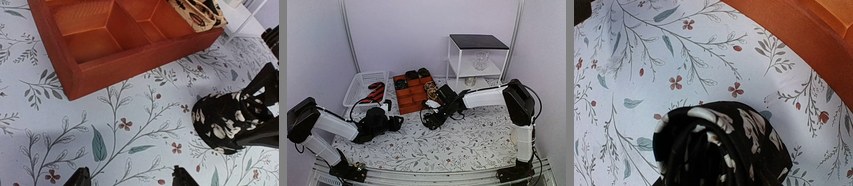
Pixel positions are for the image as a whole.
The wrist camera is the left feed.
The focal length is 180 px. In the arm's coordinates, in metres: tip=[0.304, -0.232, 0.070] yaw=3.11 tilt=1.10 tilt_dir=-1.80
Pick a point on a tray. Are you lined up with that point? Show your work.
Tray: at (138, 64)
Going straight down, the gripper lands at: (105, 182)
Offset right in the image ≈ 0.021 m
Offset up in the image ≈ 0.117 m
Image right, in the arm's axes = (cos(yaw), sin(yaw)) = (cos(3.11), sin(3.11)) = (-1.000, 0.032)
Image up, in the arm's axes = (-sin(yaw), cos(yaw)) = (-0.032, -1.000)
Move = offset right × image right + offset up × image up = 0.021 × (-1.000, 0.032) + 0.117 × (-0.032, -1.000) = (-0.025, -0.116) m
Goal = tip + move = (0.304, -0.232) + (-0.025, -0.116) = (0.279, -0.348) m
Distance to move = √((-0.025)² + (-0.116)²) = 0.119 m
Lined up (within 0.02 m)? 0.119 ≥ 0.02, so no
